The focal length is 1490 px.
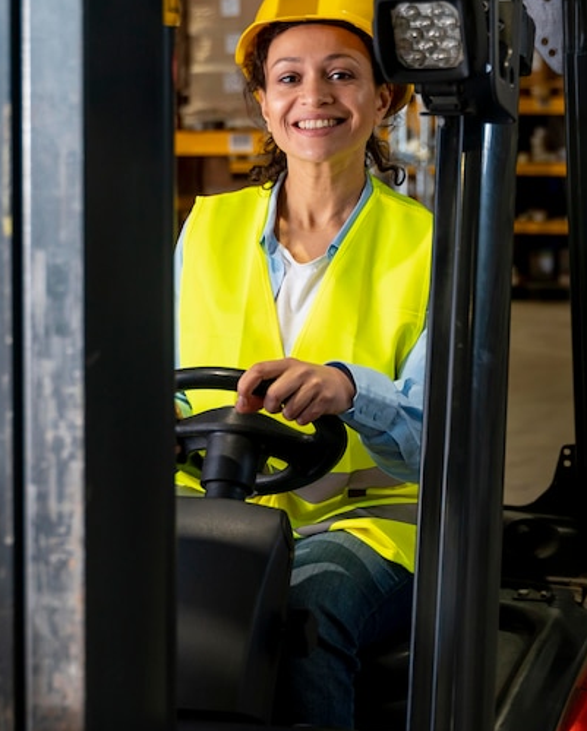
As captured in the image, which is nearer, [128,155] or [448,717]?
[128,155]

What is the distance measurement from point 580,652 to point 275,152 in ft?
3.51

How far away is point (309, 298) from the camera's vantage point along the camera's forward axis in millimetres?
2544

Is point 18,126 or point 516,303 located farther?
point 516,303

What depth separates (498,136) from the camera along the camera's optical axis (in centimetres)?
166

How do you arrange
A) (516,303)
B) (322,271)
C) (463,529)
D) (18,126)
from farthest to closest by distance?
1. (516,303)
2. (322,271)
3. (463,529)
4. (18,126)

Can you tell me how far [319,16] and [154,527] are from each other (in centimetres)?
155

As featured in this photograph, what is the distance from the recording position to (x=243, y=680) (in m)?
1.85

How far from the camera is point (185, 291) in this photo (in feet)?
8.57

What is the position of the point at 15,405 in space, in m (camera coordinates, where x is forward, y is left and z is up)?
(1.06, 0.20, -0.03)

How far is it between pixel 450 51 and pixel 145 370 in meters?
0.61

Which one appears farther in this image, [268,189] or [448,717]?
[268,189]

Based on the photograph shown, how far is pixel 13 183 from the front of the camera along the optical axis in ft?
3.44

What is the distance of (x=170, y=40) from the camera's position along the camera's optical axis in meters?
1.11

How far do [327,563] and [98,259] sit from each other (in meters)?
1.24

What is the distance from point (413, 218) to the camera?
102 inches

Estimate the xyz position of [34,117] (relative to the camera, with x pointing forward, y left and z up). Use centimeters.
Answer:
(104, 18, 17)

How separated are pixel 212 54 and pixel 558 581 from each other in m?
6.75

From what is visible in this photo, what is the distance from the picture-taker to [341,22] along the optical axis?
252cm

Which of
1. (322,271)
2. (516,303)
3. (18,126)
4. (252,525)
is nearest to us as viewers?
(18,126)

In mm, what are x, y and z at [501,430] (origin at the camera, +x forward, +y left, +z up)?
(1668, -234, -73)

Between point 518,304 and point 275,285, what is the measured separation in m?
10.9

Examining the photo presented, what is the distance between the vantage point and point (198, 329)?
8.40 ft
